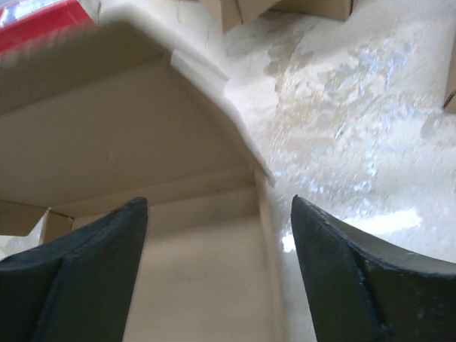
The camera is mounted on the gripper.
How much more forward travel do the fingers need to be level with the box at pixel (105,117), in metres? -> about 0.033 metres
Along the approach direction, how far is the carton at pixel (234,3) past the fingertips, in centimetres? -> about 14.3 centimetres
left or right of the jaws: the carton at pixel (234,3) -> right
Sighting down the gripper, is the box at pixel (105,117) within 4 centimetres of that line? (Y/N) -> N
